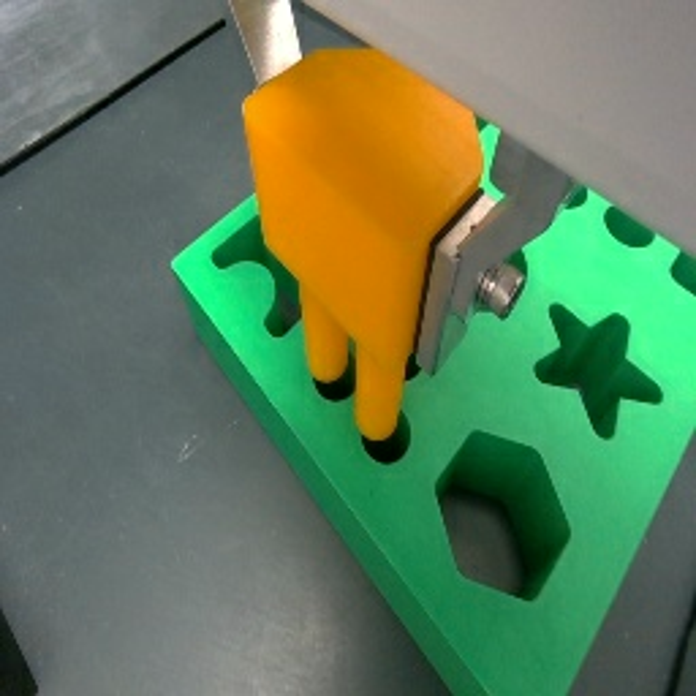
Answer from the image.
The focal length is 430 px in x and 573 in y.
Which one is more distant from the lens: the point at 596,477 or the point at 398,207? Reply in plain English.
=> The point at 596,477 is further.
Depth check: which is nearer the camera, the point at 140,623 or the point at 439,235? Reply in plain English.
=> It looks like the point at 439,235 is nearer.
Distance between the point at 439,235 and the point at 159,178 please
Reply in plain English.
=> Looks like 0.294m.
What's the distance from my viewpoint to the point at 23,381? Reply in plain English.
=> Roughly 0.260m from the viewpoint.
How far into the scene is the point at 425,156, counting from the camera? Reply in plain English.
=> Roughly 0.122m from the viewpoint.
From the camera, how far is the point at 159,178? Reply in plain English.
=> 0.339m, roughly.
